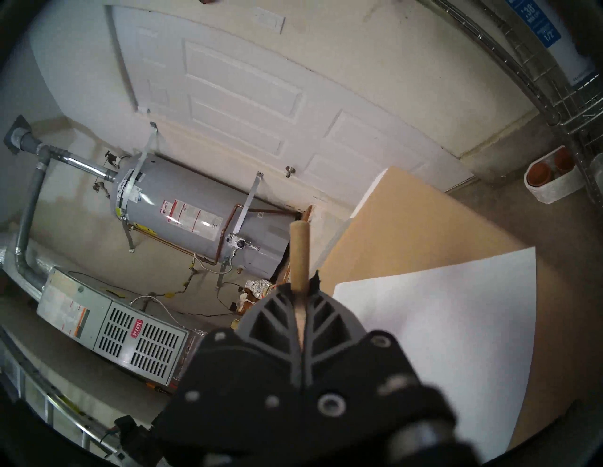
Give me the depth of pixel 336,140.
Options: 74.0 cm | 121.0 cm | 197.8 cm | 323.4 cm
121.0 cm
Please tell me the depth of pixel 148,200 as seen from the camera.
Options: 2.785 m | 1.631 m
1.631 m
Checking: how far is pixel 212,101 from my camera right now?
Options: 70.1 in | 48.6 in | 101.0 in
48.6 in
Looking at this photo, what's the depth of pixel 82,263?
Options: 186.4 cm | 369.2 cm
186.4 cm
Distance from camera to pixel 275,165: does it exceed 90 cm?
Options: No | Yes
Yes
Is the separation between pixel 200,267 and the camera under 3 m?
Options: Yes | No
Yes
